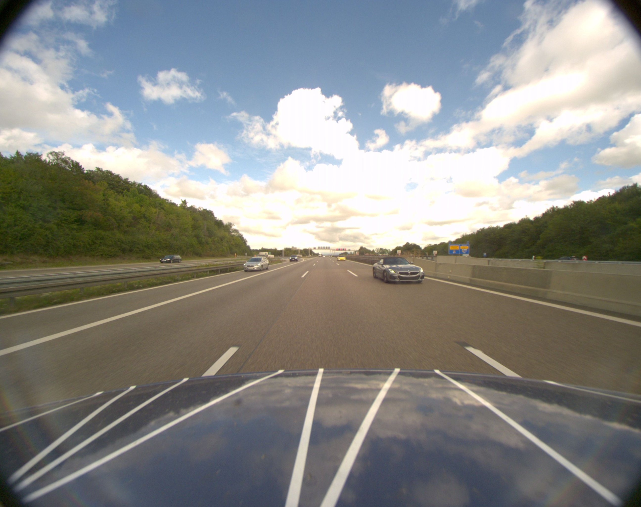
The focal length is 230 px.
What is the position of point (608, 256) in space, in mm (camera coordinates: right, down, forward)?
(58027, 86, 45488)

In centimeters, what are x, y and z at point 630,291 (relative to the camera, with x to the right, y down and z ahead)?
(700, 79, 510)

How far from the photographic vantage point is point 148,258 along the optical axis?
45.3 m

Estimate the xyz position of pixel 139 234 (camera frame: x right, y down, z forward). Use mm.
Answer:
(-40539, -4814, 49970)

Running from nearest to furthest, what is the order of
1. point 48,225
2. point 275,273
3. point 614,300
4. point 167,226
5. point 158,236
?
point 614,300
point 275,273
point 48,225
point 158,236
point 167,226

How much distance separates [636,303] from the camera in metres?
4.97

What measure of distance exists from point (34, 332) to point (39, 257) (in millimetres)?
35245

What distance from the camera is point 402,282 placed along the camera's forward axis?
12590mm

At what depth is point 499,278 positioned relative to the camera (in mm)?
8889

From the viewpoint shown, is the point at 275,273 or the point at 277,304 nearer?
the point at 277,304

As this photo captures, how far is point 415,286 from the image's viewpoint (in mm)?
11003

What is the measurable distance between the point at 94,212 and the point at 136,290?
125 feet

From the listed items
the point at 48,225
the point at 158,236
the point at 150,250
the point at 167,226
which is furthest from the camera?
the point at 167,226

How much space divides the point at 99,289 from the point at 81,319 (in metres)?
5.52

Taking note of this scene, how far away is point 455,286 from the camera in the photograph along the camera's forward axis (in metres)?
10.7

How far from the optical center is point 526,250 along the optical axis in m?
70.5

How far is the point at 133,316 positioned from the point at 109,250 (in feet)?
137

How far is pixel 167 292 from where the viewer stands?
10883 mm

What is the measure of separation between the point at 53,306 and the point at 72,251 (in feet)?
114

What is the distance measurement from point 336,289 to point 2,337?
31.6ft

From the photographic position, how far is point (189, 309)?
7272 mm

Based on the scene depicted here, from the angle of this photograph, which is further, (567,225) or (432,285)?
(567,225)

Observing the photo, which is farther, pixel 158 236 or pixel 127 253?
pixel 158 236
